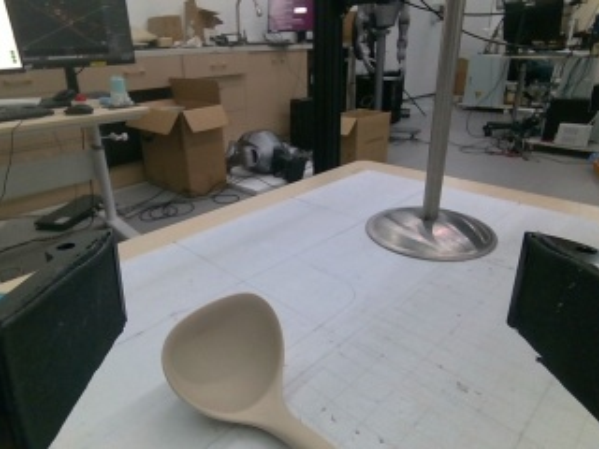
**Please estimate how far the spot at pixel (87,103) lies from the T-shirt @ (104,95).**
no T-shirt in view

